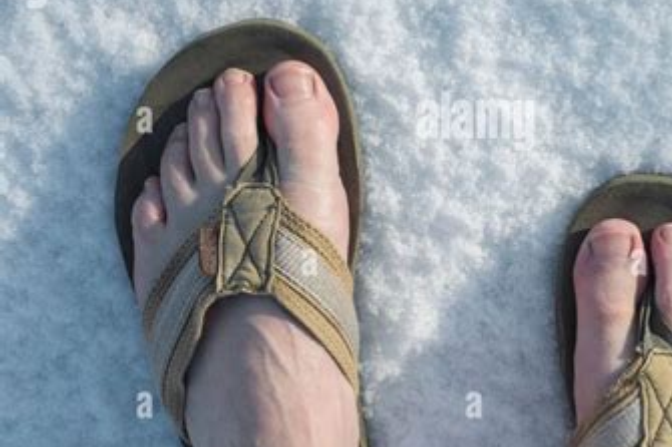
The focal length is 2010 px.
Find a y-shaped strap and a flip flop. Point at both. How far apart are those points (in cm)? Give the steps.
Y-shaped strap: at (249, 269), depth ≈ 90.7 cm
Flip flop: at (247, 227), depth ≈ 91.1 cm
Difference in the image plane ≈ 1.9 cm
Depth difference = 91.1 - 90.7 = 0.4 cm
Total distance = √(difference in the image plane² + depth difference²) = √(1.9² + 0.4²) = 1.9 cm
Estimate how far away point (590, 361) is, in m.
0.92
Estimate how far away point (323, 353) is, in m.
0.91
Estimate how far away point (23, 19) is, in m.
0.94
